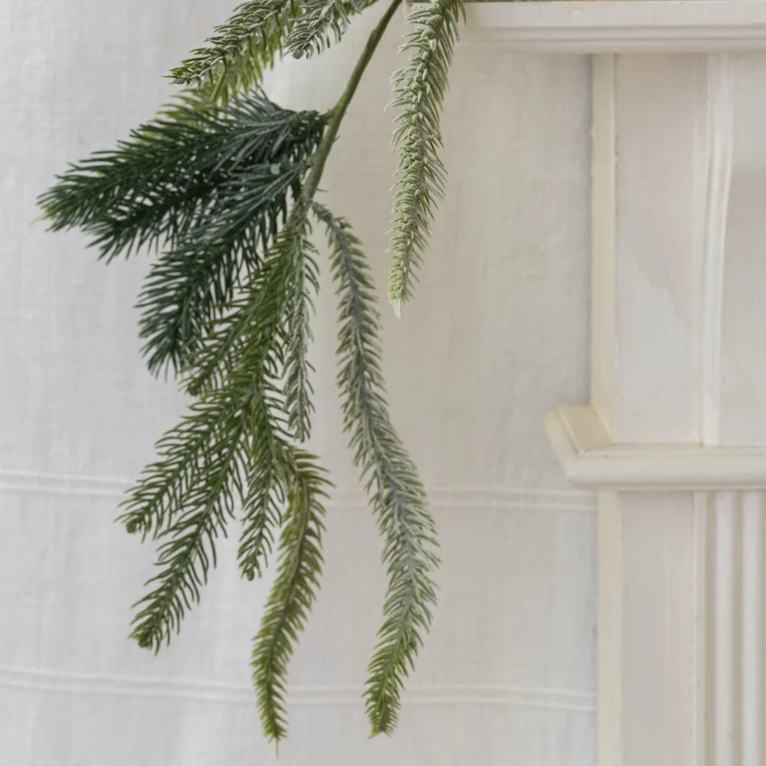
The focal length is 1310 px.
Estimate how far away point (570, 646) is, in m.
0.78
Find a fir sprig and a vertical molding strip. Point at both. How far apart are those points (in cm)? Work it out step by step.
Fir sprig: pixel (382, 480), depth ≈ 64.9 cm
Vertical molding strip: pixel (714, 237), depth ≈ 67.1 cm
Gap in the image plane ≈ 21.0 cm
Depth gap = 67.1 - 64.9 = 2.2 cm
Distance = √(gap in the image plane² + depth gap²) = √(21.0² + 2.2²) = 21.1 cm
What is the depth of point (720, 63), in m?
0.65
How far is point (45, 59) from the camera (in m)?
0.76
